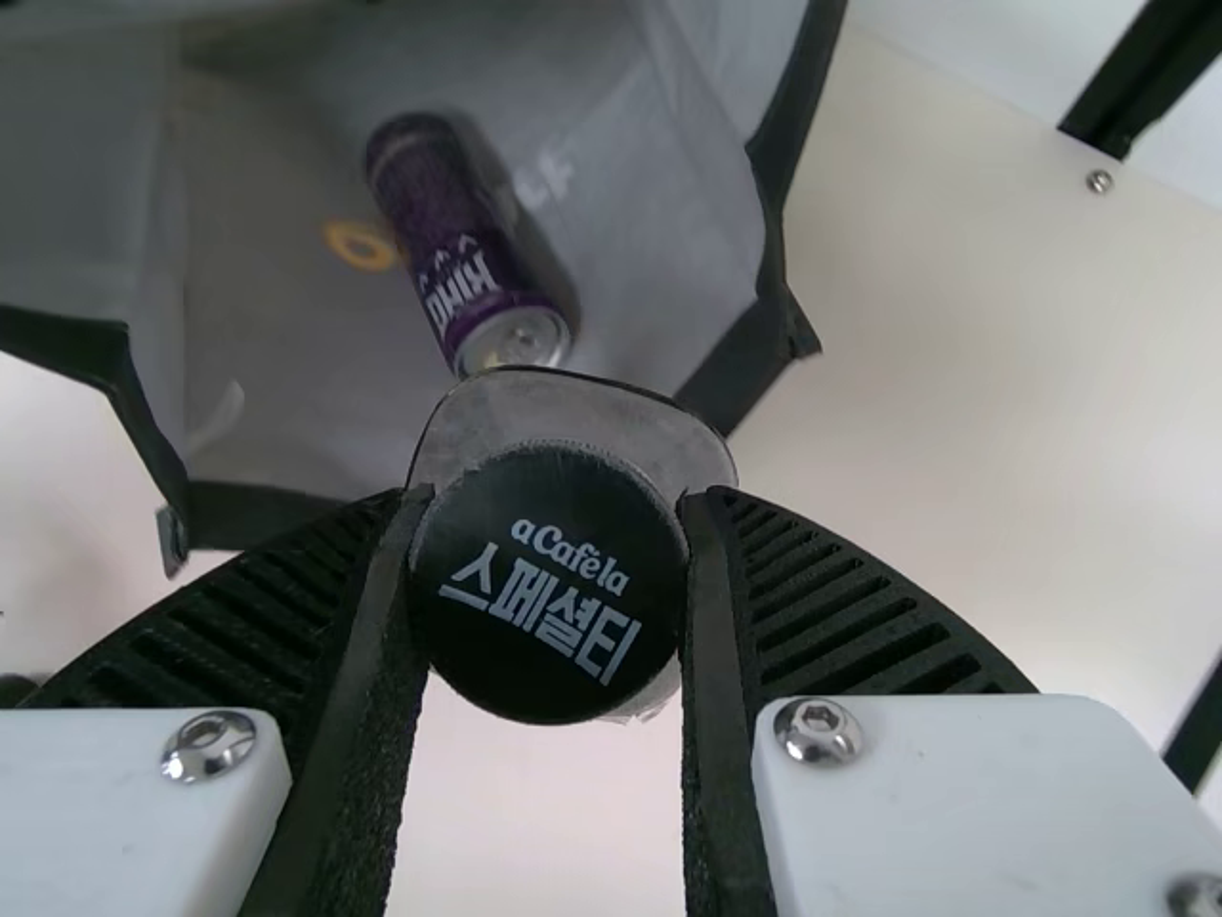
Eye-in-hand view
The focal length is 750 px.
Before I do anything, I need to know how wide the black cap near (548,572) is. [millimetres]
36
